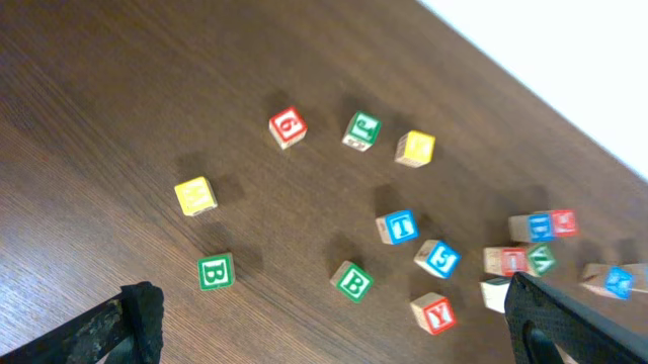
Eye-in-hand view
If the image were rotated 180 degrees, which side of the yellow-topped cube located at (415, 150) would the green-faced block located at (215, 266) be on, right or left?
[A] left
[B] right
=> B
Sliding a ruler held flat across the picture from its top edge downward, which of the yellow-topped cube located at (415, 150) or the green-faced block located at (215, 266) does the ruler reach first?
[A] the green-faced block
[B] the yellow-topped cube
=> B
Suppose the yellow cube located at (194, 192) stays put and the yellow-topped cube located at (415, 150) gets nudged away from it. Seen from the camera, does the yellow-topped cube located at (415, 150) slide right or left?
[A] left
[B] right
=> B
